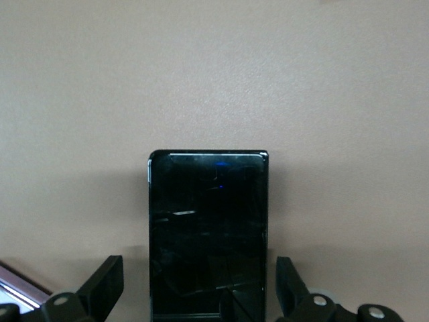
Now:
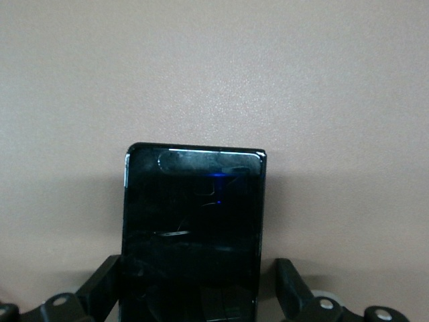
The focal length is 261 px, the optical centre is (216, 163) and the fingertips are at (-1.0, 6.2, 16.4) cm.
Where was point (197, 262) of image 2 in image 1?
[214, 248]
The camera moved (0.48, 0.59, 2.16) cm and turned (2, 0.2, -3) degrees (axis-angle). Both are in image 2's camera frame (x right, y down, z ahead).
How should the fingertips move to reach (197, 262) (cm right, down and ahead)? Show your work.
In image 1: (214, 248)
Lens distortion: small
Without the rotation = (214, 248) rotated by (-2, -0.2, 3) degrees = (208, 258)
Disparity in x = 208 - 197 = 11 px
Pixels from centre = 208 - 216 = -8 px
Depth = (focal length * move right - pixels from centre * move ahead) / disparity = (261 * 0.48 - (-8) * 2.16) / 11 = (125.28 - (-17.28)) / 11 = 142.56 / 11 = 13.0 cm
Right of the camera = (x - centre x) * depth / focal length = (197 - 216) * 13.0 / 261 = -0.9 cm
Down from the camera = (y - centre y) * depth / focal length = (262 - 163) * 13.0 / 261 = 4.9 cm
From the fingertips = (right, down, depth) - fingertips = (-0.9, 4.9, 13.0) - (-1.0, 6.2, 16.4) = (0.1, -1.3, -3.4) cm
Between the fingers? maybe
